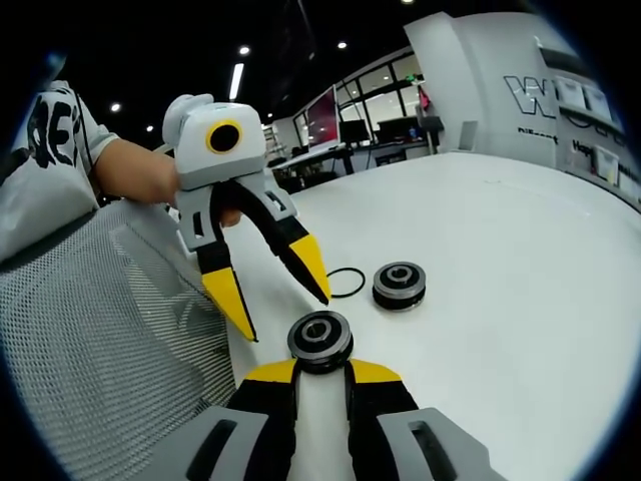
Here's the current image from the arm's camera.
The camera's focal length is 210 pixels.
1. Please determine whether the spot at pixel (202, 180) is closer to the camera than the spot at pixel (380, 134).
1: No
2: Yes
2: Yes
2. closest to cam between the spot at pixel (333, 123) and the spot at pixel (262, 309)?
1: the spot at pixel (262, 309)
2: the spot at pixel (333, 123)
1: the spot at pixel (262, 309)
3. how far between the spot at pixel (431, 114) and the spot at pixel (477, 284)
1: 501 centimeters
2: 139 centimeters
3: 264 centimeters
3: 264 centimeters
